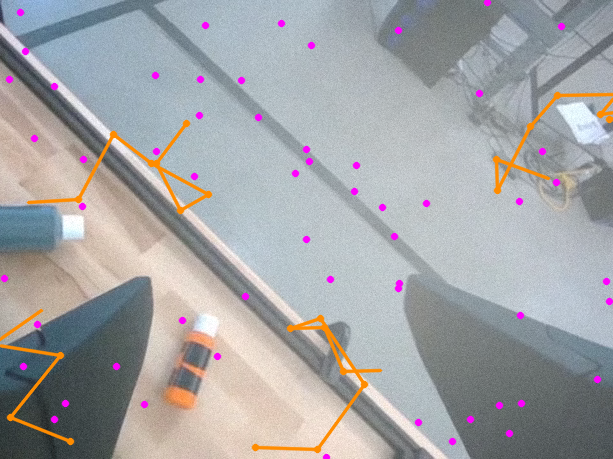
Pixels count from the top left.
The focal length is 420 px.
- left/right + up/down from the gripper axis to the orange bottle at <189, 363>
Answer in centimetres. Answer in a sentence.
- 7.6 centimetres to the left and 23.8 centimetres down should do it.
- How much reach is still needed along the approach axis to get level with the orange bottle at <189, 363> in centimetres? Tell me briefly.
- Around 26.5 centimetres to go.
